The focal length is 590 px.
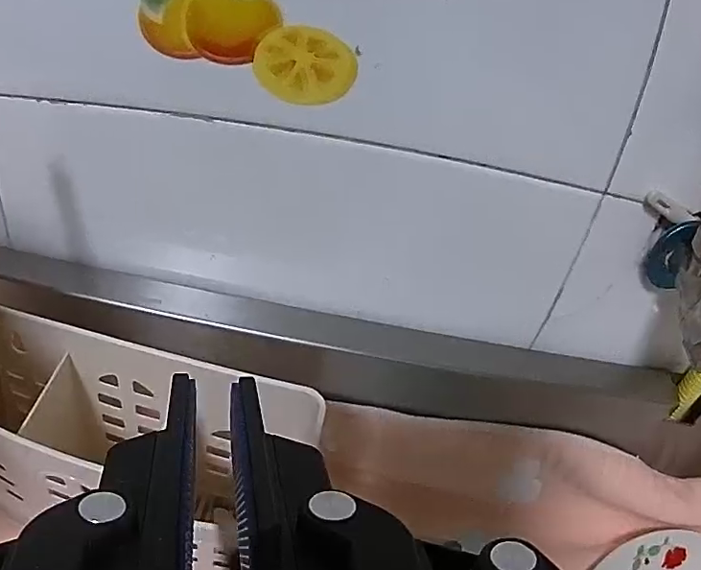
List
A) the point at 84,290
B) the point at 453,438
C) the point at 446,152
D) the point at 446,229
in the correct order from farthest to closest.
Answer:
the point at 453,438 > the point at 84,290 > the point at 446,229 > the point at 446,152

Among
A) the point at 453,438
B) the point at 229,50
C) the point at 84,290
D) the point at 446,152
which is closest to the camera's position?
the point at 229,50

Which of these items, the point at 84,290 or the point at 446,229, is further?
the point at 84,290

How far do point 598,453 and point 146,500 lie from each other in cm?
34.3

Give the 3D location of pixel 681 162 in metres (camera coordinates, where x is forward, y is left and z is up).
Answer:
(0.257, -0.169, 0.055)

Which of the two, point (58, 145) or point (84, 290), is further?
point (84, 290)

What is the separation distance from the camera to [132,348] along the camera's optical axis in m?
0.261

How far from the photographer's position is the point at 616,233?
0.288 m

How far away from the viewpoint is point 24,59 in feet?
0.804

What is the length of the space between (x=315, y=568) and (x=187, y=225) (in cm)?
26.1

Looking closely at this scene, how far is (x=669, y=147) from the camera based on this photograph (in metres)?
0.253

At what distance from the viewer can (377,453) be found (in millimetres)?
361

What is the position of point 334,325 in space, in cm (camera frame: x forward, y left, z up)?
(33.4, 0.9, -2.3)

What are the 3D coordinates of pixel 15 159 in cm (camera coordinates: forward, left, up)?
(28.6, 18.5, 7.0)

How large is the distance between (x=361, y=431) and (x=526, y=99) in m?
0.210

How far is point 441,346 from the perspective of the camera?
337mm

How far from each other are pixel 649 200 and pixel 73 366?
0.999 ft

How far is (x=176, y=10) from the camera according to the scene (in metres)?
0.229

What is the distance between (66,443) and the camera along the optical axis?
10.96 inches

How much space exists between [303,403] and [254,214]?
3.99 inches

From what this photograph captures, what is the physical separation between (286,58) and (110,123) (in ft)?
0.320

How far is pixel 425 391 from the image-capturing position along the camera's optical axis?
1.112ft
